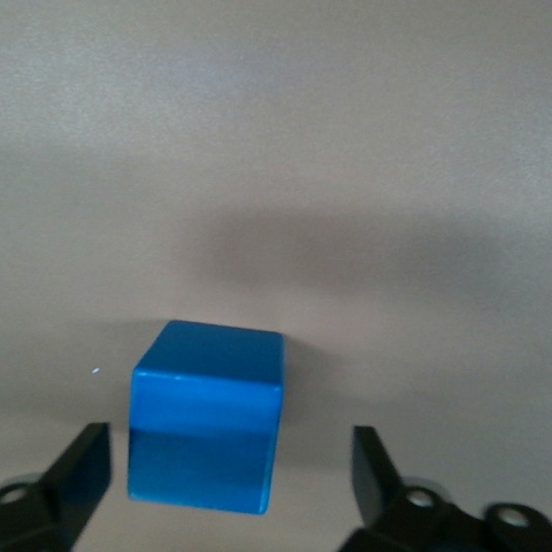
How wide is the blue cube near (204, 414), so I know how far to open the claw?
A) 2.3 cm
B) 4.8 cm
B
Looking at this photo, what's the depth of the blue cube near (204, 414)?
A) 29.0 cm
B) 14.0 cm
B
